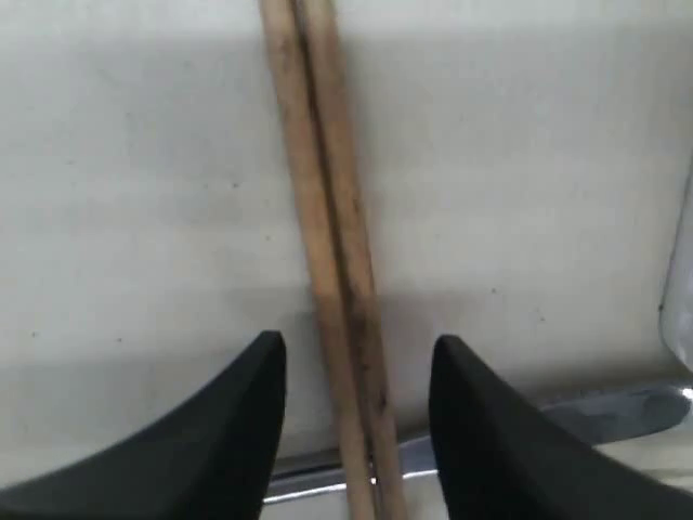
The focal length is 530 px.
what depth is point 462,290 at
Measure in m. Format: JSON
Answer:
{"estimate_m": 0.132}
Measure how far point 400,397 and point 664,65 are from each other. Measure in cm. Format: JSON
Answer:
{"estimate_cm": 9.9}
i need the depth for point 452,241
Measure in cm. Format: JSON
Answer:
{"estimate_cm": 12.7}
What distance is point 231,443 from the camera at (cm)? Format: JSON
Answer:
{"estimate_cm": 7.3}
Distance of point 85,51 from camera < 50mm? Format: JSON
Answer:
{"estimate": false}
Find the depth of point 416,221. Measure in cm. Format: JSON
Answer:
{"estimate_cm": 12.5}
